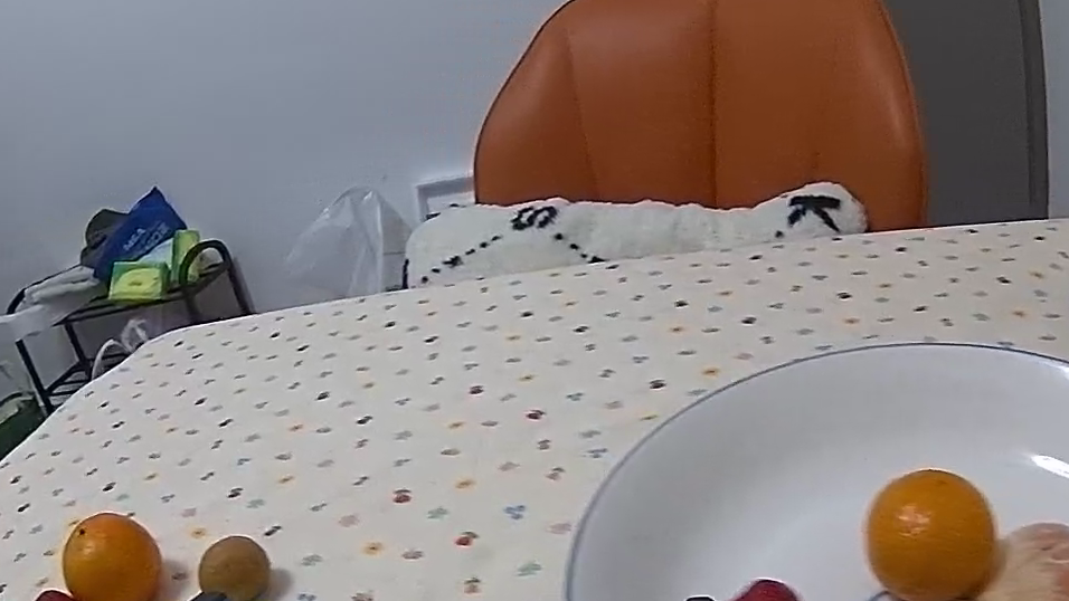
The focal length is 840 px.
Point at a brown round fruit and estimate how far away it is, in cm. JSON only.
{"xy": [233, 569], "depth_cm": 29.2}
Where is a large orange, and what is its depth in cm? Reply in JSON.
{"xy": [107, 559], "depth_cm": 29.6}
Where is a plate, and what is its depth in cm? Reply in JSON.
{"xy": [754, 483], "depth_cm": 25.8}
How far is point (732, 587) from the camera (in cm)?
23.5
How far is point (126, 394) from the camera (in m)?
0.53
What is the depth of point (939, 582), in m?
0.19
